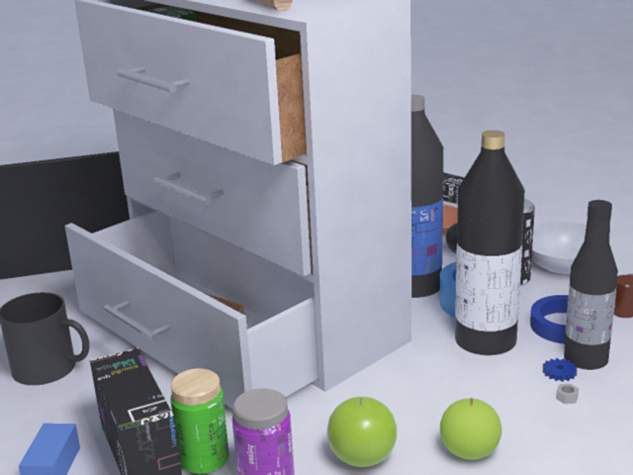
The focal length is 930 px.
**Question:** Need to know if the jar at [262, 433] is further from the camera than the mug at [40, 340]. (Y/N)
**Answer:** N

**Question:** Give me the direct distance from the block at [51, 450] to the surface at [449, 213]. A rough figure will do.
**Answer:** about 3 feet

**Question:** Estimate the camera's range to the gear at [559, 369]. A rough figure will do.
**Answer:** about 4 feet

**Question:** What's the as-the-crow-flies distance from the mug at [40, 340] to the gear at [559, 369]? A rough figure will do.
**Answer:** about 2 feet

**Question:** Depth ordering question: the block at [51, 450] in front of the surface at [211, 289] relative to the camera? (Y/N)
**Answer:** Y

